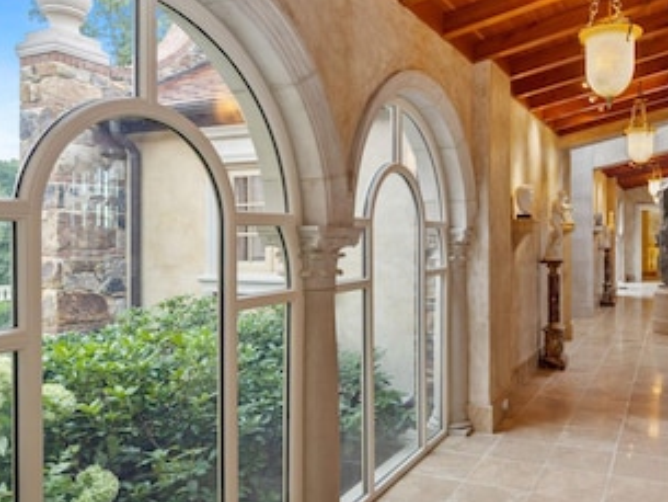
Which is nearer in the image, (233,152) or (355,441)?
(233,152)

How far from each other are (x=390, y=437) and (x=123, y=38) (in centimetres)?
282

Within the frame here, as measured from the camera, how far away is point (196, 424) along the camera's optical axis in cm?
235

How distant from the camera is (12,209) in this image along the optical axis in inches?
68.0

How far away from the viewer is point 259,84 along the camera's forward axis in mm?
2470

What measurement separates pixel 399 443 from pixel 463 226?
1.69 metres

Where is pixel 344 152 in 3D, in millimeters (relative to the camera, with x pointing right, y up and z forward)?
(85, 493, 2741)

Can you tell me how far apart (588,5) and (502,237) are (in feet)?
6.49

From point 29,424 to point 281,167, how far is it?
1.37 m

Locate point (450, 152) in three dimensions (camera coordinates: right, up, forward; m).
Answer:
(0.93, 0.76, 4.08)

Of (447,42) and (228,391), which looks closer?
(228,391)

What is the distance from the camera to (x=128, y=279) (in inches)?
84.0

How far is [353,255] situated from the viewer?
3251 millimetres

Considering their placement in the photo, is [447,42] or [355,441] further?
[447,42]

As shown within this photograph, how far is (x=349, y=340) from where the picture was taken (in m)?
3.29

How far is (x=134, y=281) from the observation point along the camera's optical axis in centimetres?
215

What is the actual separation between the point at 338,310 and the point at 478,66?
2.42m

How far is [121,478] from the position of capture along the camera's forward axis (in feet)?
6.99

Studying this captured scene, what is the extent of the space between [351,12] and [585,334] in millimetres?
7153

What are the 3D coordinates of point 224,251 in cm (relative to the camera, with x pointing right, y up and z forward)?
(-41, 0, 236)

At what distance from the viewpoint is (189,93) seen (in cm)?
229

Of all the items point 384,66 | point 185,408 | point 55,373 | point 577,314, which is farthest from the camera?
point 577,314

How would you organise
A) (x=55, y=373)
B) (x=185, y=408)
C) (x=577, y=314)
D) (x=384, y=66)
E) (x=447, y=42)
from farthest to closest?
(x=577, y=314)
(x=447, y=42)
(x=384, y=66)
(x=185, y=408)
(x=55, y=373)
